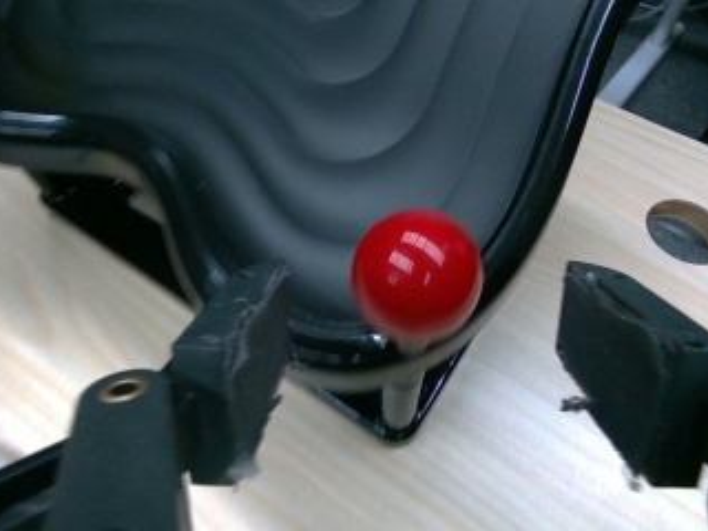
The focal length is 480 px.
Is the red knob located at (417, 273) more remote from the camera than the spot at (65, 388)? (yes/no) no
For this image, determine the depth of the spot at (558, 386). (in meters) 0.238 meters
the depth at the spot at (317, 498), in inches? 8.5 inches
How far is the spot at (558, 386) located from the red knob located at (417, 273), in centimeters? 16.5 centimeters
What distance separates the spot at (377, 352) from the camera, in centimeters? 15.1 centimeters
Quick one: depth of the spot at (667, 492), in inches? 8.2 inches
